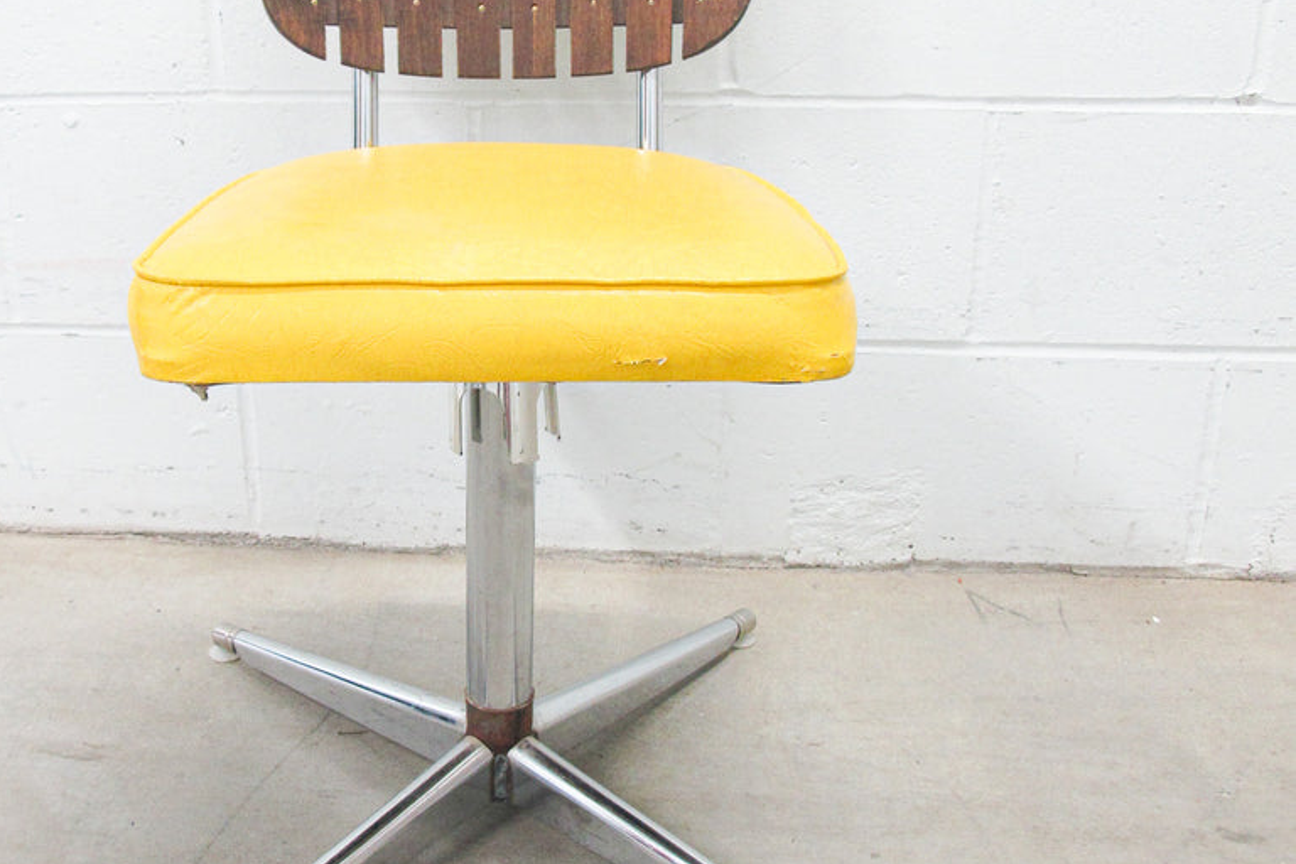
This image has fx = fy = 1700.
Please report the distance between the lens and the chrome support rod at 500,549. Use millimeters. Roughly 1131 millimeters.
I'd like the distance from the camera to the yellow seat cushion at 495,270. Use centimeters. Roughly 88.4 centimeters.
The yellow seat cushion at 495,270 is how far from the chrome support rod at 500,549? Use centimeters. Roughly 30.3 centimeters.
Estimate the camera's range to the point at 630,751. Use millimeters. Roughly 1265 millimeters.
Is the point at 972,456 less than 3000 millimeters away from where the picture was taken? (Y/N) Y.
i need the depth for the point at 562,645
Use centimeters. Roughly 139.9 centimeters.
